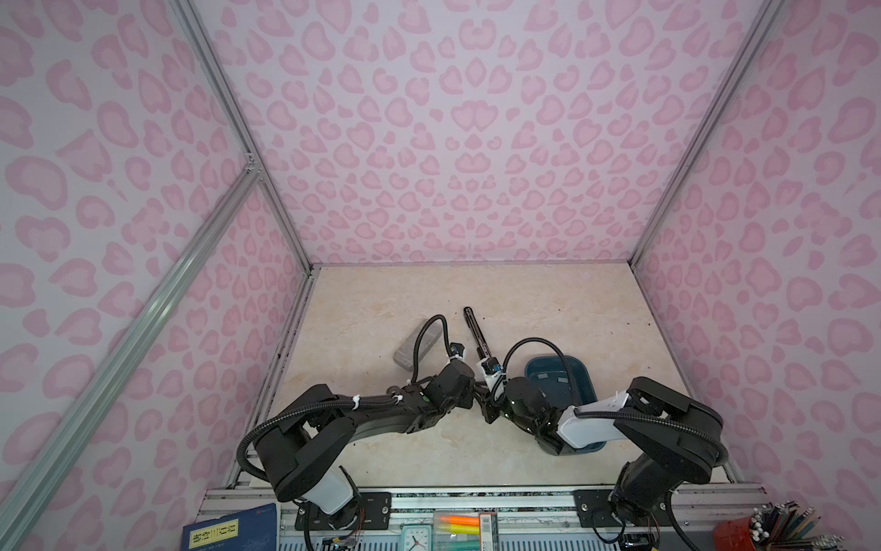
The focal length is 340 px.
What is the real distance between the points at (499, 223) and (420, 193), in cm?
28.4
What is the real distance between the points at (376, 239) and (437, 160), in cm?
35.7
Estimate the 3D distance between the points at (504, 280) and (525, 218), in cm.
21.8
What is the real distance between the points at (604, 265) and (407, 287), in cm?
70.6
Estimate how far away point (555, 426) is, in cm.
65.7
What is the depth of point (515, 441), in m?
0.85
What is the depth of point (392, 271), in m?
1.23
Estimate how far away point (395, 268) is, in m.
1.24
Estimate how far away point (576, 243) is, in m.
1.21
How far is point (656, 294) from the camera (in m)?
1.17
